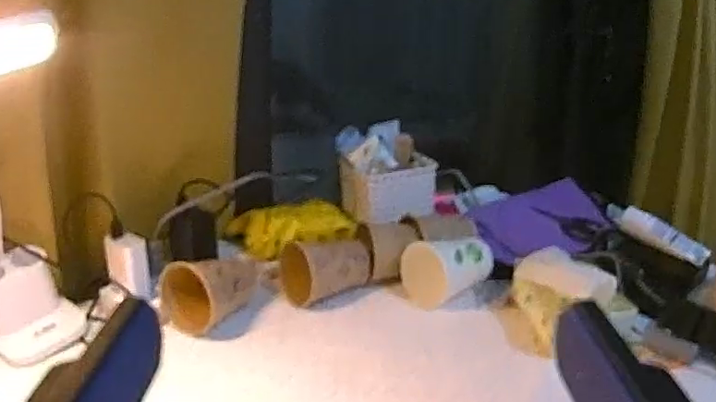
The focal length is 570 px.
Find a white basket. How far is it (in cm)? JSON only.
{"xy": [386, 197], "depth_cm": 68.1}
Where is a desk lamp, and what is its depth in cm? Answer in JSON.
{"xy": [27, 318], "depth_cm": 48.3}
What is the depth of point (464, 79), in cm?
105.3
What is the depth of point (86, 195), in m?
0.551
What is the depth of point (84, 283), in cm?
55.9
